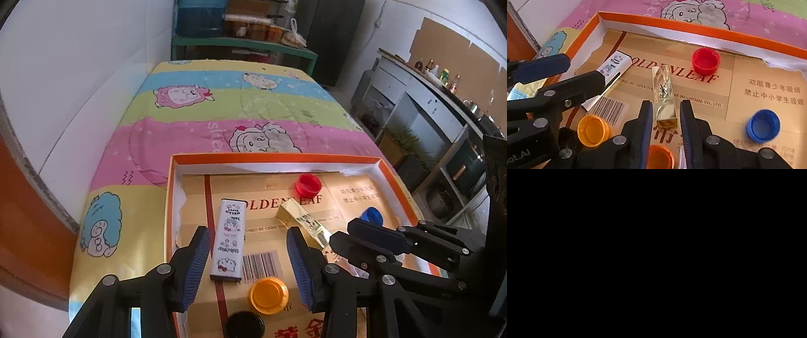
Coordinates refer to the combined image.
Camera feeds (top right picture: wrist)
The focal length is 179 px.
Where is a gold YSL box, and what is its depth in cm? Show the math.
Pixel: (663, 96)
Edges: (653, 99), (674, 96)
Apparent size = √((674 - 653)² + (99 - 96)²) = 21 px
True size ≈ 1.8 cm
Depth = focal length · true size / apparent size = 179 · 1.8 / 21 = 15.3 cm
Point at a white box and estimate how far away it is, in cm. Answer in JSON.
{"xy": [614, 64], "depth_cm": 19.1}
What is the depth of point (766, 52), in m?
0.183
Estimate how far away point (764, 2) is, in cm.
27.2
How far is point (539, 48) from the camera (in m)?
0.255
